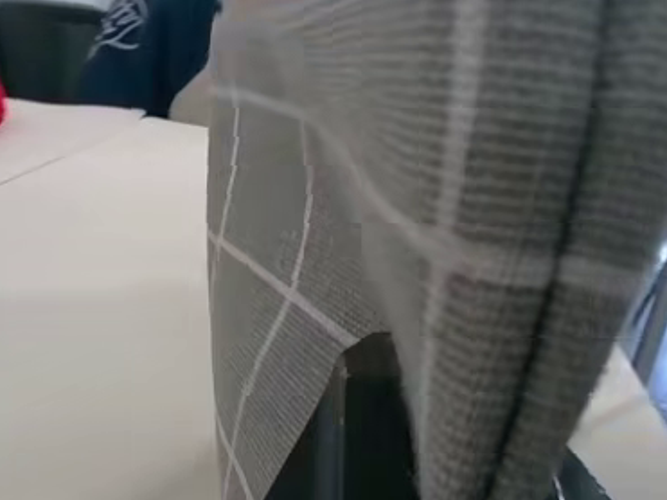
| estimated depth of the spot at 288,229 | 0.122 meters |
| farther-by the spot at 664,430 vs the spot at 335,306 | 0.147 meters |
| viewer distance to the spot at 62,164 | 0.524 meters |
